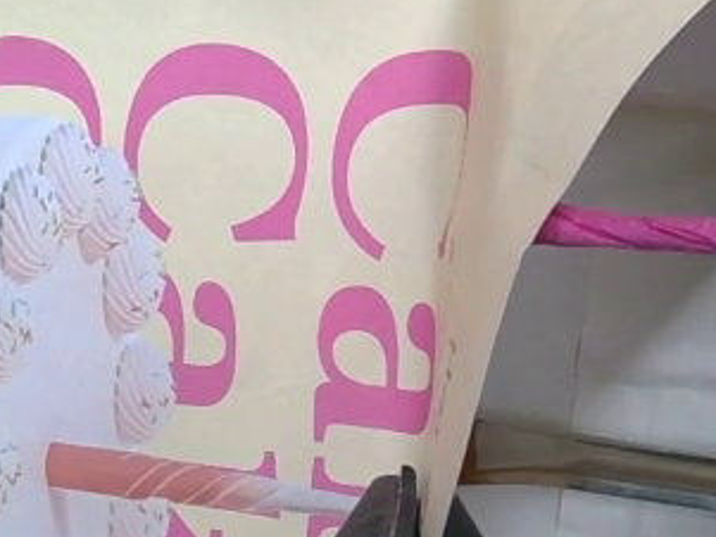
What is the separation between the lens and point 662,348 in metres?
0.24

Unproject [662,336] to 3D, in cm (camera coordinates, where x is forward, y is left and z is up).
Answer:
(24.2, -7.3, -1.6)

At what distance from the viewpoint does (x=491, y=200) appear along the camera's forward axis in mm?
129

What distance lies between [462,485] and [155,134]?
0.424ft

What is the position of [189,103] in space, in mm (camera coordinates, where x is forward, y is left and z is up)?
(182, 28, 28)

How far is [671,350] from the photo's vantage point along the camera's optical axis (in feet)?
0.80

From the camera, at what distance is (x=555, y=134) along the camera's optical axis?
126 mm

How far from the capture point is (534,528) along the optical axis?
0.26 meters

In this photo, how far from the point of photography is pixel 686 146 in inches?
8.78

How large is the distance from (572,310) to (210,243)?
0.11 metres

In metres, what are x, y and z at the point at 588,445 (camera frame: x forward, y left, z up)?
(0.250, -0.058, -0.044)

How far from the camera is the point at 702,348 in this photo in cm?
24.6

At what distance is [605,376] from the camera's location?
0.25m

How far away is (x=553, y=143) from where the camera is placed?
0.414 ft
